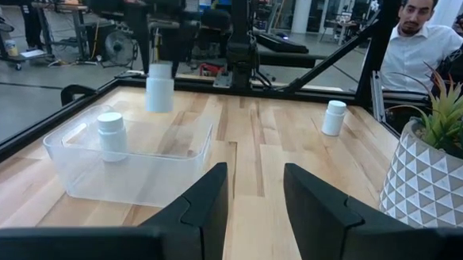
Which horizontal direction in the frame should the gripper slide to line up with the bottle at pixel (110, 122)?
left
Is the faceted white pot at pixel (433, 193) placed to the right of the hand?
yes
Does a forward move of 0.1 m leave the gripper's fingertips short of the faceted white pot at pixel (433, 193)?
yes
